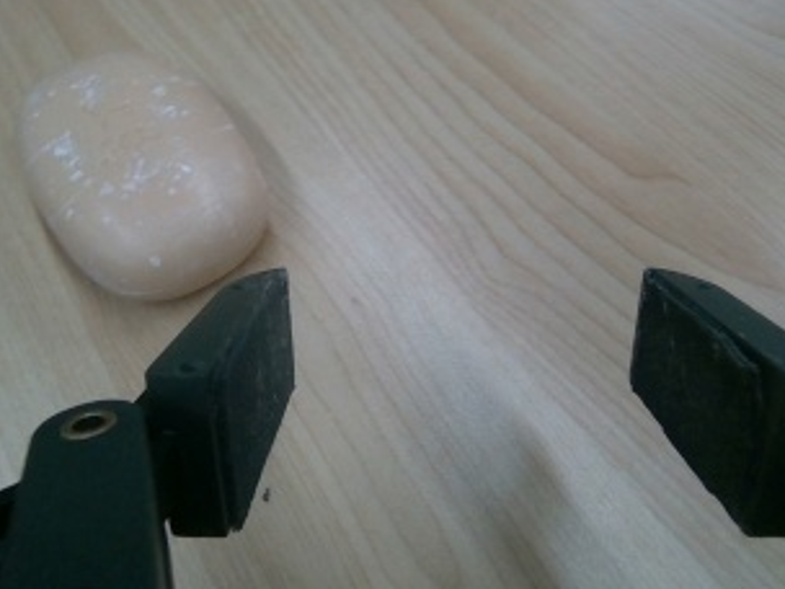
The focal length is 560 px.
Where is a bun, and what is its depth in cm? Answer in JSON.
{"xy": [140, 171], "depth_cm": 14.6}
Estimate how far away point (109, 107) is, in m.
0.156
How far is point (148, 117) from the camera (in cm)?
15.5
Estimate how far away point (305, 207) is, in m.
0.174
